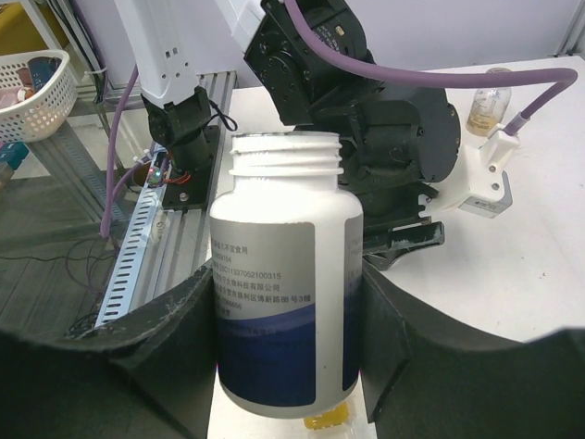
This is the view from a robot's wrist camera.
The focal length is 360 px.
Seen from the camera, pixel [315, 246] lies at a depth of 99 mm.
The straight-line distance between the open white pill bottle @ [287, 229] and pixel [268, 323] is 28 mm.
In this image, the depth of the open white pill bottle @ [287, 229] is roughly 97 mm.
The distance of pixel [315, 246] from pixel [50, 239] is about 820 mm.
